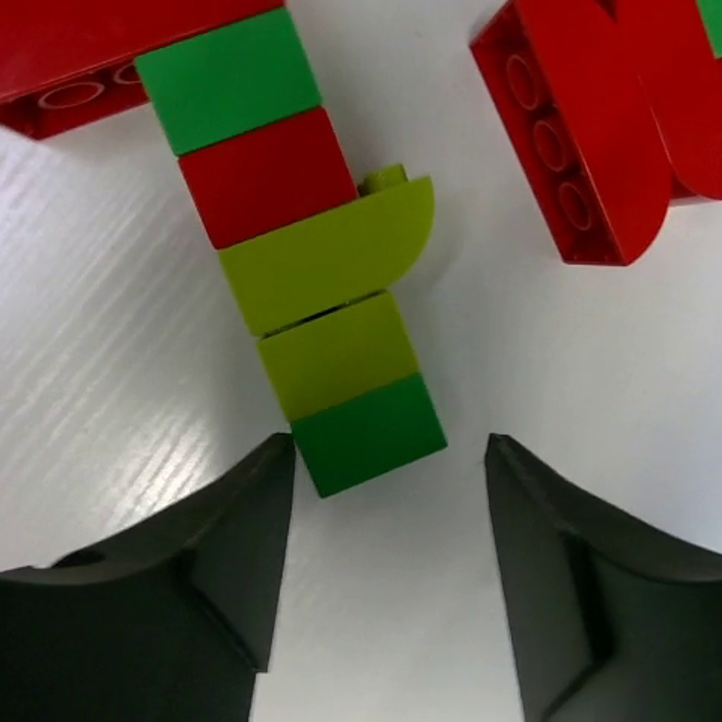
- Does reaching the green end brick at 223,83 mean moving the hand left or right?
Options: left | right
- left
- I want to know how far the green end brick at 223,83 is from the camera.
Options: 10 inches | 20 inches | 42 inches | 5 inches
- 5 inches
